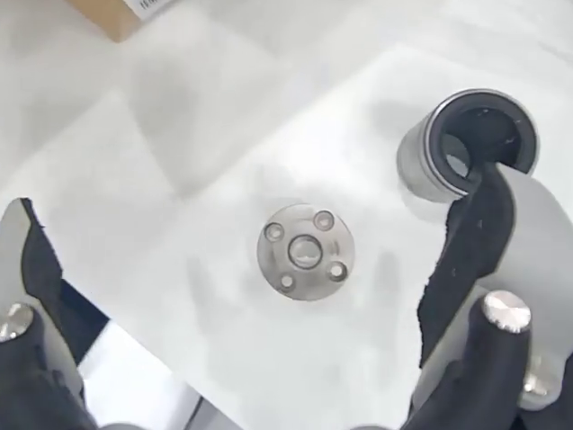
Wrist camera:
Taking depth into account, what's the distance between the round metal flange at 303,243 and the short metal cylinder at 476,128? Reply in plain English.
It comes to 11.6cm.
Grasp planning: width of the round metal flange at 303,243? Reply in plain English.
Roughly 5.8cm.
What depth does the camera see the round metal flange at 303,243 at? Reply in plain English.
26.0cm, roughly.
